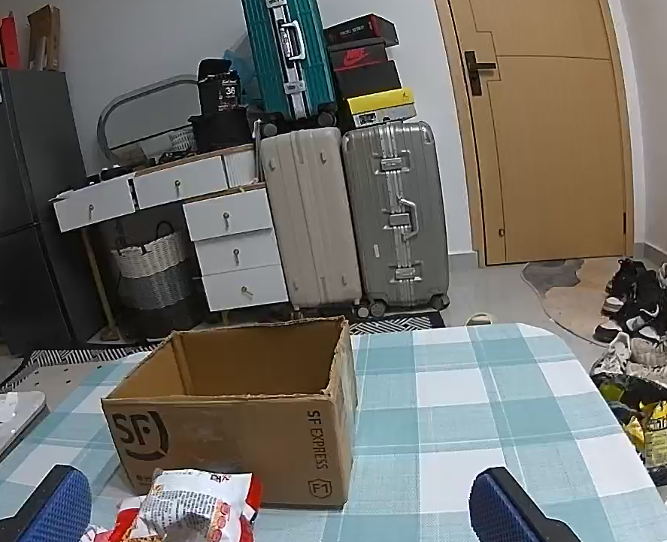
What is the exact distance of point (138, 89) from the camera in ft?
7.075

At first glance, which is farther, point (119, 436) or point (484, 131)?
point (484, 131)

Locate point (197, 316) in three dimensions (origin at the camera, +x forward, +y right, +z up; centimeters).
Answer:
(206.3, -62.7, -20.2)

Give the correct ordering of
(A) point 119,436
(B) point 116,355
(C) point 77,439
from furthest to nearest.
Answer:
(B) point 116,355, (C) point 77,439, (A) point 119,436

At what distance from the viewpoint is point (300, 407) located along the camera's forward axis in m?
0.312

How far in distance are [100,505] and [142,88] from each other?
2.300 m

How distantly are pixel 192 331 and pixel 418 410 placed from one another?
25.7cm

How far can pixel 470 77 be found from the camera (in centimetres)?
209.3

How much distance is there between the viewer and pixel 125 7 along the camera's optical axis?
2.031 metres

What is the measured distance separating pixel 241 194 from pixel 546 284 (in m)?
1.407

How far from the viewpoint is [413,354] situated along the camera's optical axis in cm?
58.1

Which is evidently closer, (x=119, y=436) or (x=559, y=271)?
(x=119, y=436)

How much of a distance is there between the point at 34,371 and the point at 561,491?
2260 millimetres

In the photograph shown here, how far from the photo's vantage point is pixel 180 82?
2.096 metres

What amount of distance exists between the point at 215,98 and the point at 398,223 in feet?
2.888

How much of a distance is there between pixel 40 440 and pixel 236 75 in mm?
1648

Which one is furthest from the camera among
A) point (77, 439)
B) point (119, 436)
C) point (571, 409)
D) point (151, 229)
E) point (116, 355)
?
point (151, 229)

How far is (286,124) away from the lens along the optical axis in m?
1.800

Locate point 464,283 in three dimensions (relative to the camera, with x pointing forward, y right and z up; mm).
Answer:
(2130, 620, -44)

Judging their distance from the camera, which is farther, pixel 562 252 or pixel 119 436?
pixel 562 252

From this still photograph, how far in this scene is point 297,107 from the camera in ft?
5.679

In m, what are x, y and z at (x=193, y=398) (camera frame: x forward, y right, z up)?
(0.333, -0.107, -0.097)

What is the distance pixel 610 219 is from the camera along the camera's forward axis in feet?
7.308
